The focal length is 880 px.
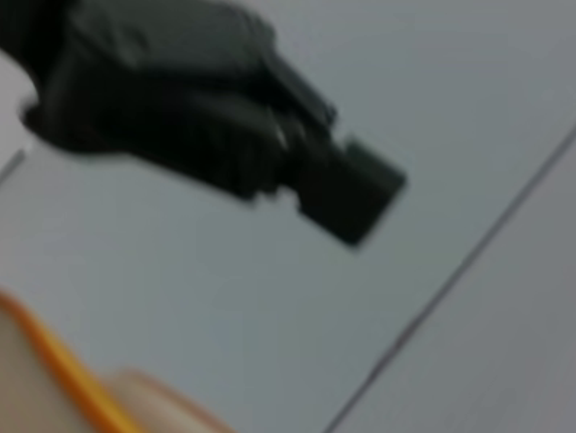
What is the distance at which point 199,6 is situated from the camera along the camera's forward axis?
0.188 metres

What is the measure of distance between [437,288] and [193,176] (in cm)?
38.8

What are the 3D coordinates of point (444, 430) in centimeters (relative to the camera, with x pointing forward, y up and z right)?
(49.7, -12.3, 9.0)

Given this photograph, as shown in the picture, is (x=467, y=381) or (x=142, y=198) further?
(x=142, y=198)

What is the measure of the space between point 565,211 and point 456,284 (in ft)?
0.257

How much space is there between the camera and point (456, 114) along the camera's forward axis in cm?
59.1

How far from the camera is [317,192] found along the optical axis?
175mm

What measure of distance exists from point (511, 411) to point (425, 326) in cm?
7.5

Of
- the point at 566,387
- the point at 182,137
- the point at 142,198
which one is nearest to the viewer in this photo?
the point at 182,137

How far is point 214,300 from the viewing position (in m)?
0.617

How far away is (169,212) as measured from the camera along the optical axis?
675mm

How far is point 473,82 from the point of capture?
597mm

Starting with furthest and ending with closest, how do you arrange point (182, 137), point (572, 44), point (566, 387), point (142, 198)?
1. point (142, 198)
2. point (572, 44)
3. point (566, 387)
4. point (182, 137)

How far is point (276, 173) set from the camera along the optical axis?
0.572ft

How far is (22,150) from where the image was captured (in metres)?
0.778

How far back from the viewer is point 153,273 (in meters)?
0.654

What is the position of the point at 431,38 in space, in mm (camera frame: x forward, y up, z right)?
(632, 128, 103)

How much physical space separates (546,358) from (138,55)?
1.271 ft

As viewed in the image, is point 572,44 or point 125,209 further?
point 125,209

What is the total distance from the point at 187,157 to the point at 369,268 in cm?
40.9

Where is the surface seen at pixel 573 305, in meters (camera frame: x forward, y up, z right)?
(0.493, -0.051, 0.163)

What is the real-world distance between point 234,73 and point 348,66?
49.4 centimetres

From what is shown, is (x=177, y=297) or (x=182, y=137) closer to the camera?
(x=182, y=137)
